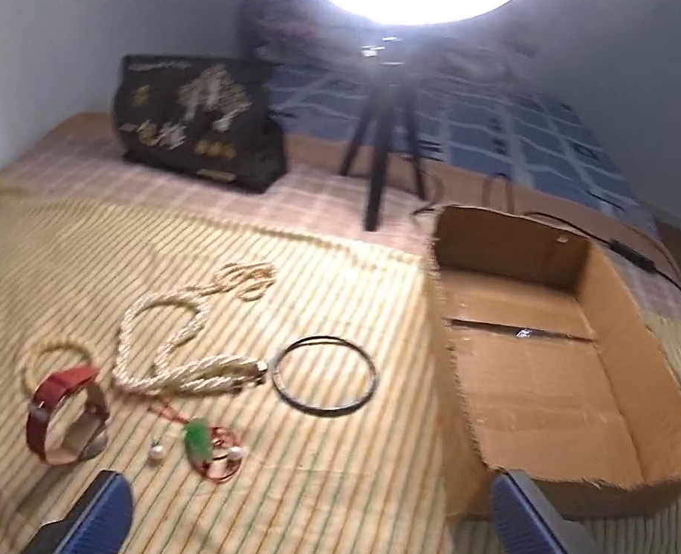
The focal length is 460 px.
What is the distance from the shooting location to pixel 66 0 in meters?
0.550

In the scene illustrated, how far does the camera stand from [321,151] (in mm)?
624

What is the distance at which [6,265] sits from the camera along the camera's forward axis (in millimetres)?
361

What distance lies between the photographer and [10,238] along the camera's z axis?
395 millimetres

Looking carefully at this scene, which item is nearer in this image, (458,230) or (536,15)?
(458,230)

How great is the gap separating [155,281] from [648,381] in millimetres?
402

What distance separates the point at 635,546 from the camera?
0.215m

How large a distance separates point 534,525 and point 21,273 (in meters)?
0.439

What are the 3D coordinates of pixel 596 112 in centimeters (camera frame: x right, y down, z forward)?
(94.7, -64.0, 144.6)

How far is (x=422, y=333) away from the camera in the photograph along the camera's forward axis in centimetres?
34.9

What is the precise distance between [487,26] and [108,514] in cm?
120.7

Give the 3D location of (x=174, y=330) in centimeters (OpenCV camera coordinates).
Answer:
(-12.2, 3.8, 32.3)

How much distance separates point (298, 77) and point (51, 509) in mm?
1038

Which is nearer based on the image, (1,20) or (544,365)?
(544,365)

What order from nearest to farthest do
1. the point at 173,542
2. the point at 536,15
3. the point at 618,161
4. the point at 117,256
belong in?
the point at 173,542 < the point at 117,256 < the point at 536,15 < the point at 618,161

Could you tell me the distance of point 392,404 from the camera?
11.49 inches

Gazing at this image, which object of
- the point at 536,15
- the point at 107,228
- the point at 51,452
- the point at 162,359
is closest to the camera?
the point at 51,452

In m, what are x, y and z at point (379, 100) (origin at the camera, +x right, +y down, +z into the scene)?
(0.041, -0.182, 0.449)

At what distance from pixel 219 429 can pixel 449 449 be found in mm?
138

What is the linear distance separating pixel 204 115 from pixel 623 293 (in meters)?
0.461

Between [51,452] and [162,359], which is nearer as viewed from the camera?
[51,452]

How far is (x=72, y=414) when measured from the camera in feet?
0.836

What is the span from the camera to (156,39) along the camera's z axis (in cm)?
82.1
